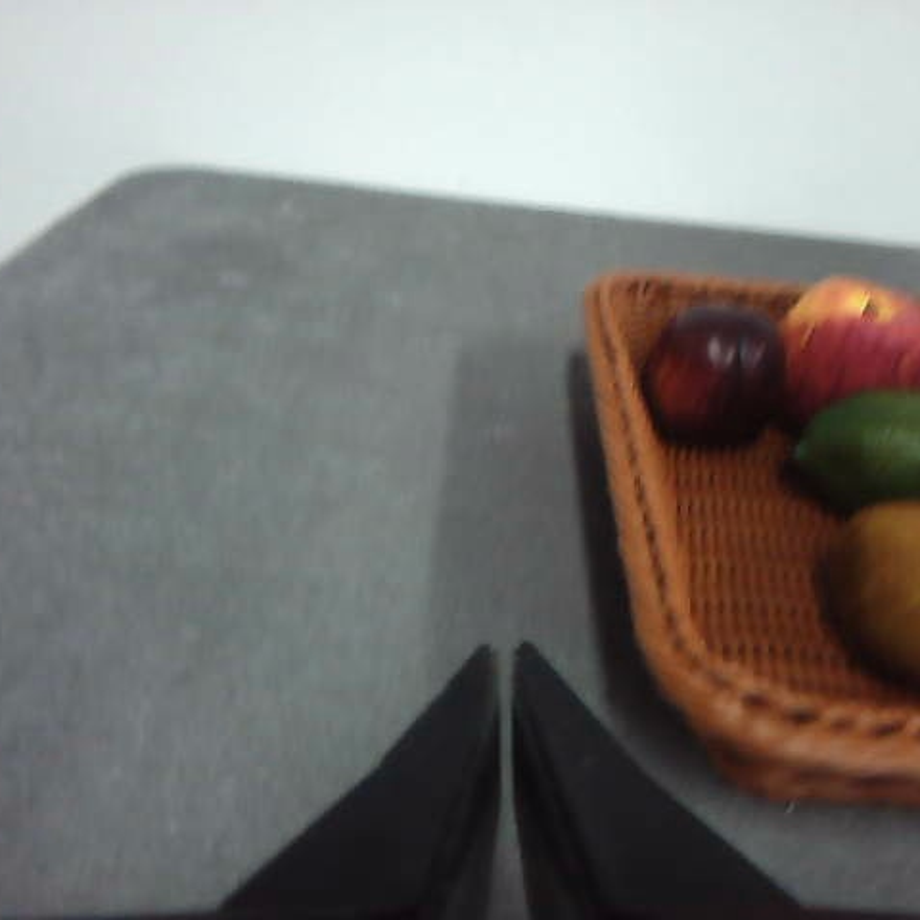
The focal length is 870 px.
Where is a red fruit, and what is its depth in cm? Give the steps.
Position in the image: (712, 374)
Endpoints: (713, 305), (713, 443)
Size in the image = 443 − 305 = 138 px
Actual size ≈ 6.2 cm
Depth = focal length × actual size / size in the image = 870 × 6.2 / 138 = 39.1 cm
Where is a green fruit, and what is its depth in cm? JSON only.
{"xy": [882, 445], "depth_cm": 33.7}
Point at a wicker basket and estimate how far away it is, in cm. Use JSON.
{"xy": [725, 545], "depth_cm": 34.2}
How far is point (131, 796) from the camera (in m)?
0.237
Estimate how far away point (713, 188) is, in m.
0.703
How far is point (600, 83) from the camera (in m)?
0.656
